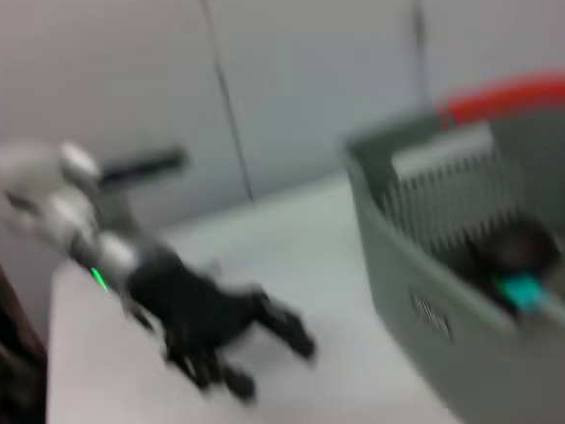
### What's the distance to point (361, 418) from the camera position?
That's 48.3 centimeters.

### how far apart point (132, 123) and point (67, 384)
My estimate is 38.7 centimeters.

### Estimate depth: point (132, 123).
Approximately 84.8 centimeters.

